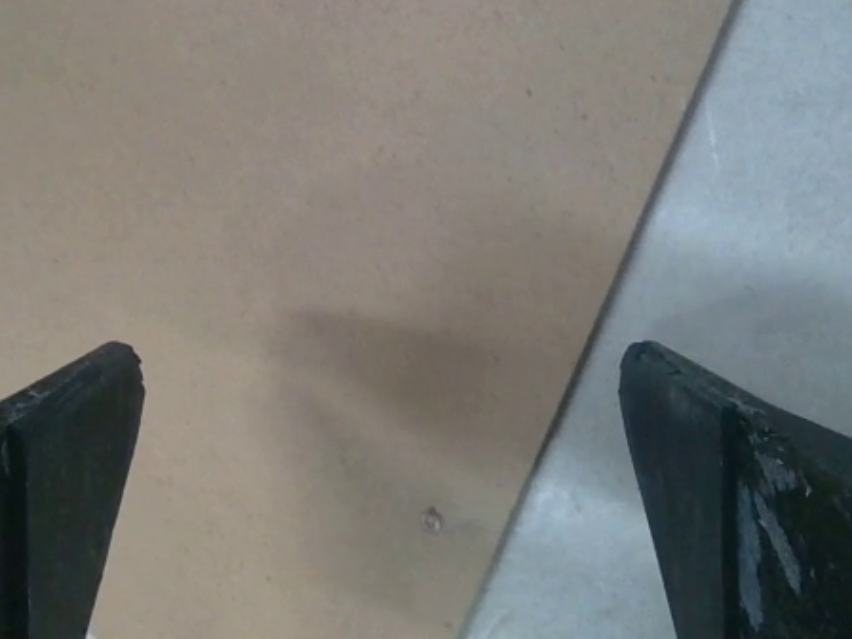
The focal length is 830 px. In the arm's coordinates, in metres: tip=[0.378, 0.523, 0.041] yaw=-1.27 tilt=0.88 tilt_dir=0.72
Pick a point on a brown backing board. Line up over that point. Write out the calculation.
Brown backing board: at (204, 82)
Where the gripper would land: (427, 341)
Gap right in the image ≈ -0.052 m
Gap up in the image ≈ 0.054 m
Image right, in the arm's axes = (cos(yaw), sin(yaw)) = (cos(-1.27), sin(-1.27)) = (0.296, -0.955)
Image up, in the arm's axes = (-sin(yaw), cos(yaw)) = (0.955, 0.296)
Move = gap right * image right + gap up * image up = -0.052 * (0.296, -0.955) + 0.054 * (0.955, 0.296) = (0.036, 0.066) m
New position = tip + move = (0.378, 0.523) + (0.036, 0.066) = (0.414, 0.589) m
Distance to move = sqrt(0.036^2 + 0.066^2) = 0.075 m
Lined up already (within 0.02 m)? 0.075 >= 0.02, so no
